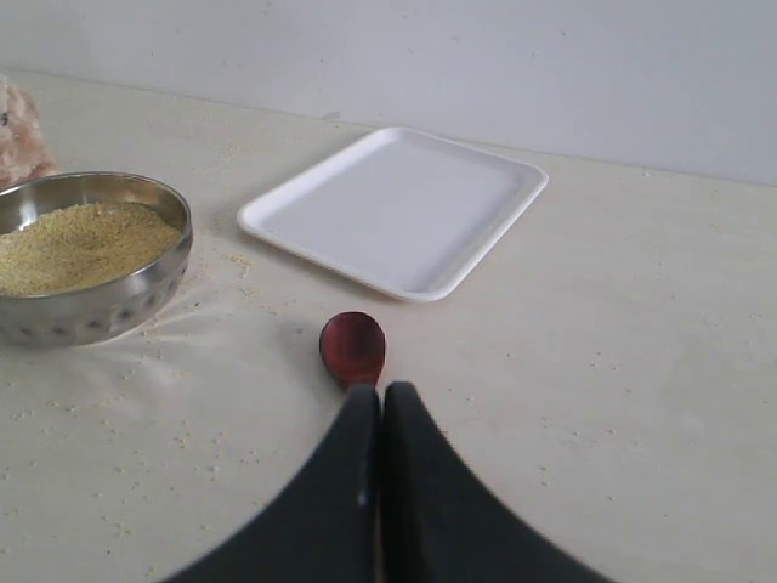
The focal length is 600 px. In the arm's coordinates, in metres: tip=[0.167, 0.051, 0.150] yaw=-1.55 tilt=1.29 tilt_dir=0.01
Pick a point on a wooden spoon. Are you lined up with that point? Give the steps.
Wooden spoon: at (355, 346)
Spot straight below the gripper: below the image
Offset right in the image ≈ -0.010 m
Offset up in the image ≈ 0.193 m
Image right, in the arm's axes = (cos(yaw), sin(yaw)) = (cos(-1.55), sin(-1.55)) = (0.021, -1.000)
Image up, in the arm's axes = (-sin(yaw), cos(yaw)) = (1.000, 0.021)
Move = offset right · image right + offset up · image up = -0.010 · (0.021, -1.000) + 0.193 · (1.000, 0.021) = (0.193, 0.014) m
New position = tip + move = (0.167, 0.051) + (0.193, 0.014) = (0.360, 0.065) m
Length of the move = √(0.193² + 0.014²) = 0.194 m
Lined up (within 0.02 m)? 0.194 ≥ 0.02, so no
